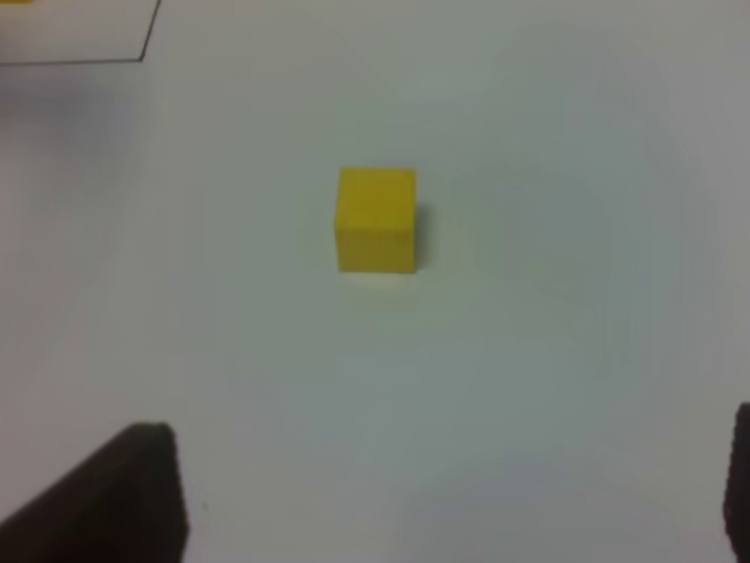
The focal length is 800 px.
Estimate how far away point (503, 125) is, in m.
0.483
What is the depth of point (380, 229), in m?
0.387
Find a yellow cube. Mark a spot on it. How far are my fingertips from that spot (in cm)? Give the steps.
Where the fingertips would meet: at (438, 448), depth ≈ 12.0 cm
Yellow cube: at (376, 197), depth ≈ 39.7 cm
Forward = object depth − fingertip depth = 39.7 − 12.0 = 27.7 cm
Right of the fingertips ≈ -2.5 cm
Down from the fingertips ≈ -5.6 cm
Total distance = √(forward² + right² + down²) = √(27.7² + (-2.5)² + (-5.6)²) = 28.4 cm
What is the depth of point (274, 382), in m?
0.375
